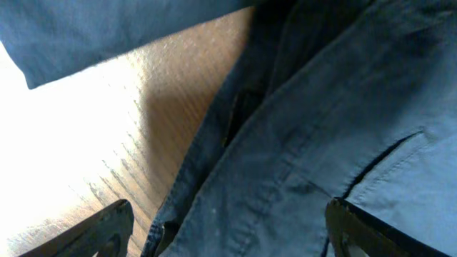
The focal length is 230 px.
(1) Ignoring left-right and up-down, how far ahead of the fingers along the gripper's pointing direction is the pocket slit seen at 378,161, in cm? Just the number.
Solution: 7.6
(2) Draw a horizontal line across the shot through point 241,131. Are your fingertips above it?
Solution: no
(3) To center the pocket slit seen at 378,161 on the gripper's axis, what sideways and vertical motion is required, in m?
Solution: right by 0.114, down by 0.027
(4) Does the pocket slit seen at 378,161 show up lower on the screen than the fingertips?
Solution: no
